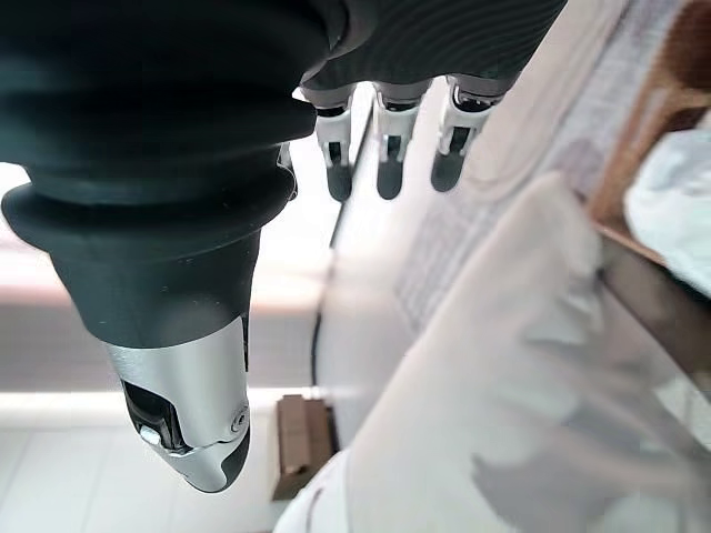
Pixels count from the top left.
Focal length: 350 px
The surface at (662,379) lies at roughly 42.7 cm from the camera.
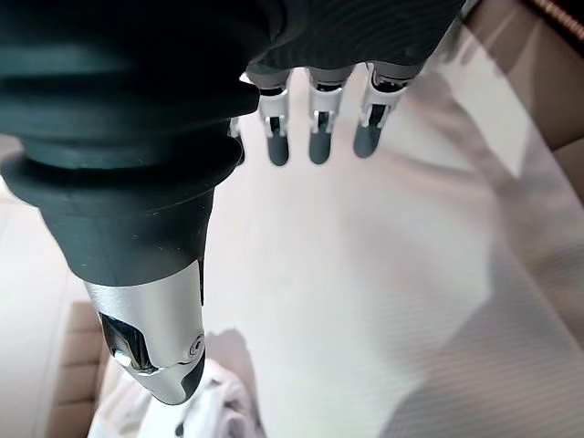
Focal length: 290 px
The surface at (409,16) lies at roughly 6.8 cm from the camera.
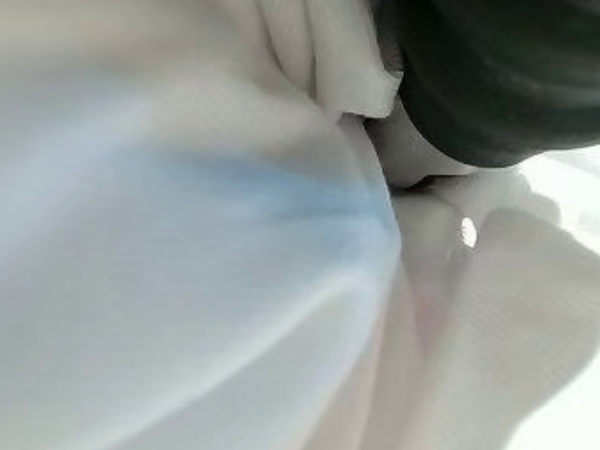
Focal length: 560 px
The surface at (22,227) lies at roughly 6.0 cm from the camera.
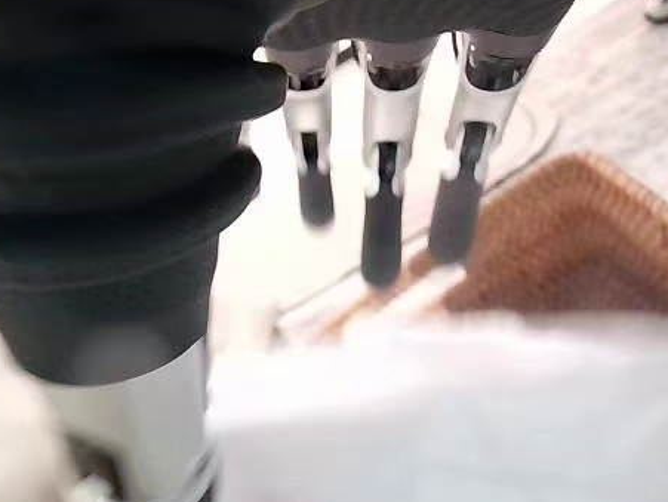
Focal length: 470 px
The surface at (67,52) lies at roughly 4.4 cm from the camera.
